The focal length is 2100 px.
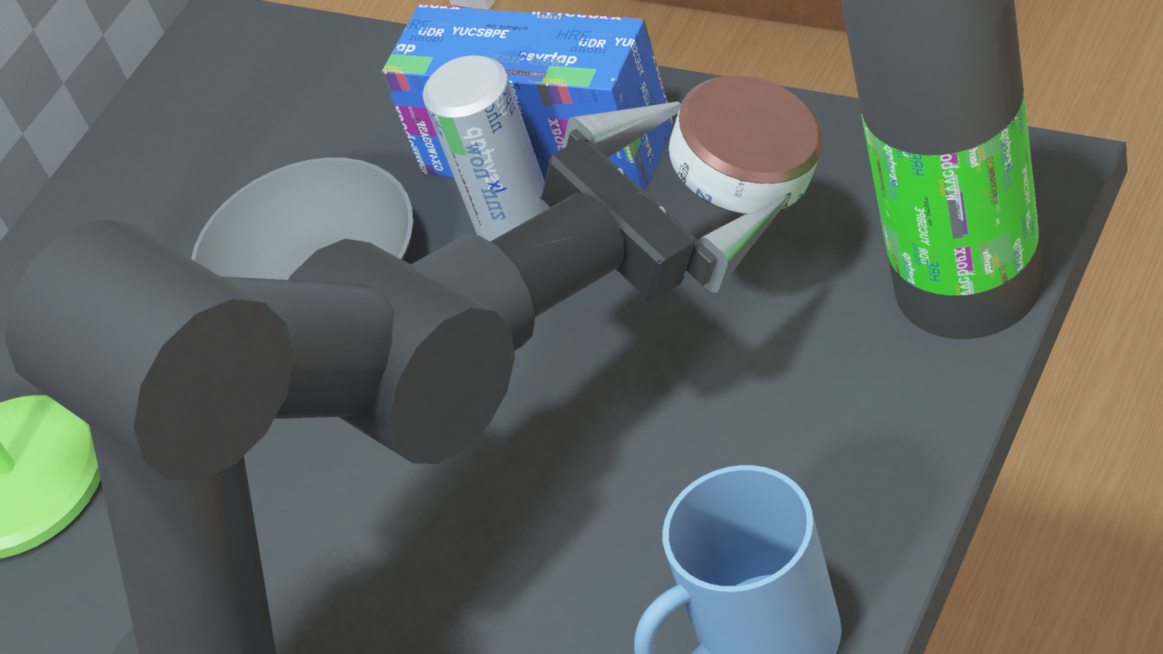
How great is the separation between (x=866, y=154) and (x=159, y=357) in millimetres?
609

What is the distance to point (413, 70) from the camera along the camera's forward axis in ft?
4.444

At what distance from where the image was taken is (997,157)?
1129 millimetres

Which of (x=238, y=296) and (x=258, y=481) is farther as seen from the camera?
(x=258, y=481)

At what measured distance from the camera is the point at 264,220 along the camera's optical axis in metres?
1.413

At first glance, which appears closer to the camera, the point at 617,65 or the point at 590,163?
the point at 590,163

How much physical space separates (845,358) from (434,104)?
29.0 cm

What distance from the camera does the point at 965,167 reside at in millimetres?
1126

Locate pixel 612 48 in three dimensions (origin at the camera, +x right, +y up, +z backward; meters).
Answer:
(0.020, 0.175, -1.323)

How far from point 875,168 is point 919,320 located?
117 millimetres

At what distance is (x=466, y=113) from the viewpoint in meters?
1.264

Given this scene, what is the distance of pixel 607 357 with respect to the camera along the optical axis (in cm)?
128.9

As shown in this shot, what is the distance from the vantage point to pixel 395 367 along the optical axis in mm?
1019

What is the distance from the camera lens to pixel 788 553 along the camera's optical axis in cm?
113.2

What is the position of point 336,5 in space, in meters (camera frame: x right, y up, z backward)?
(-0.354, 0.464, -3.039)

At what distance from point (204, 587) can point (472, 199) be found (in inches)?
16.48

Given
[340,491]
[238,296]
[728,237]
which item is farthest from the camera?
[340,491]

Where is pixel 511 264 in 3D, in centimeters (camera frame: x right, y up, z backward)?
(-3.6, 3.2, -108.6)

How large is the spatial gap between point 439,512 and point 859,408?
0.254 meters

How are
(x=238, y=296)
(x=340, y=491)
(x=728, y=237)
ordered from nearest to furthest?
(x=238, y=296), (x=728, y=237), (x=340, y=491)

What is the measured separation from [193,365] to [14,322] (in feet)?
0.306

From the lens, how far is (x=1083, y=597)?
2.134 m
